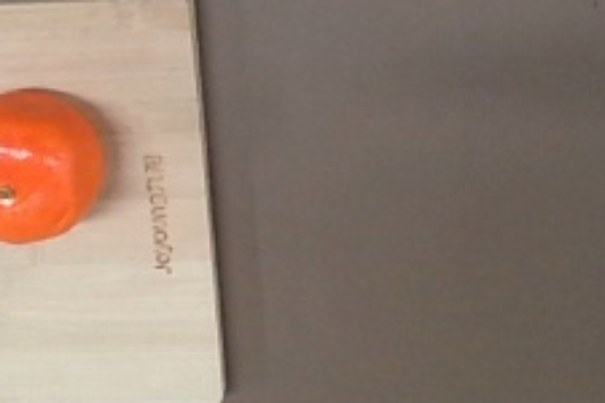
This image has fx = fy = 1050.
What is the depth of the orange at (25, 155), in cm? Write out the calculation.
True span ≈ 7.4 cm
Edge pixels: (25, 90), (25, 240)
Span in the image = 240 - 90 = 150 px
Distance = focal length × true span / span in the image = 1050 × 7.4 / 150 = 51.8 cm
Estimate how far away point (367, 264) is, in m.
0.582
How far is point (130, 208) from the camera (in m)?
0.563
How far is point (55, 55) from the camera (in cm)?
53.8
